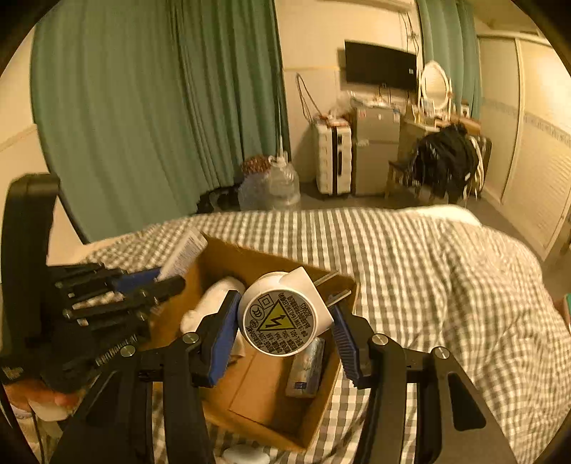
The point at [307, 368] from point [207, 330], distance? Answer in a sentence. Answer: It comes to 17.2 cm.
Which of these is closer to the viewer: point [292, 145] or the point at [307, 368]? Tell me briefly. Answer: Going with the point at [307, 368].
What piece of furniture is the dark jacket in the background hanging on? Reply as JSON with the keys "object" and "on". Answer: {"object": "dark jacket", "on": "chair"}
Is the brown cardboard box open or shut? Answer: The cardboard box is open.
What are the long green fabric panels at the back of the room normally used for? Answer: Covering a window
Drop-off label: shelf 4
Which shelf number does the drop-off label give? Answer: Shelf 4
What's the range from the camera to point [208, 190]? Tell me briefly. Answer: 213.6 cm, roughly.
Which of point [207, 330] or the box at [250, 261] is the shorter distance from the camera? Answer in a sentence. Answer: The nearer one is point [207, 330].
